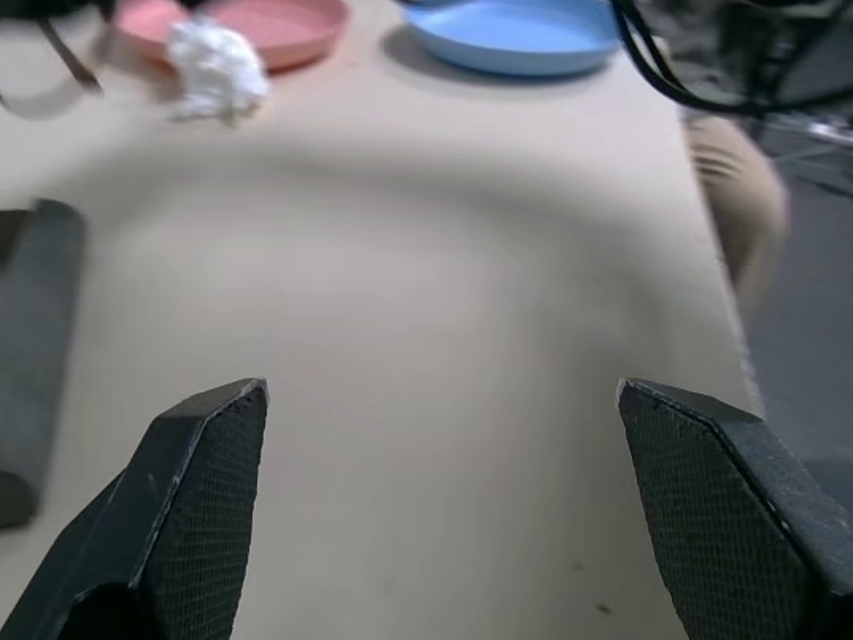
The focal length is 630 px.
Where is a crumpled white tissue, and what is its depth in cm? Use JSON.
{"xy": [212, 65], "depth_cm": 40.1}
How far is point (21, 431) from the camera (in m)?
0.192
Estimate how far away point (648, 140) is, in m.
0.402
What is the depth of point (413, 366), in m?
0.240
